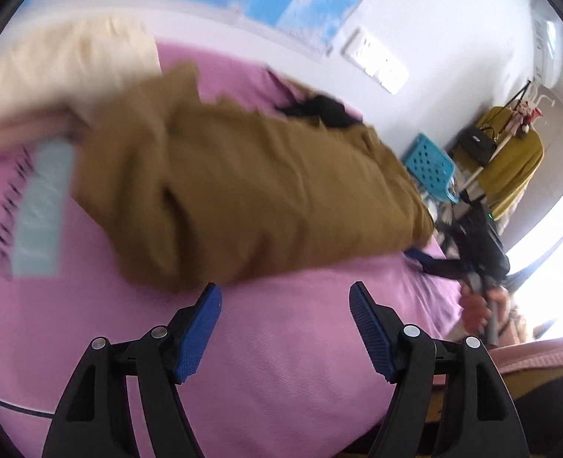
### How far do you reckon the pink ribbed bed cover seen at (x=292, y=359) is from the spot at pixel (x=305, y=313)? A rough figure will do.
4 centimeters

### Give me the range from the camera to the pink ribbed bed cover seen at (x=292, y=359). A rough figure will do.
15 centimeters

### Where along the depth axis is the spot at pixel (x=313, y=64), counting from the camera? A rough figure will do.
43 centimeters

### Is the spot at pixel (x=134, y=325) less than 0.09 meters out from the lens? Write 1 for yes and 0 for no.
0

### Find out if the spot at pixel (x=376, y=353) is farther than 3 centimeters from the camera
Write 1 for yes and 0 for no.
1

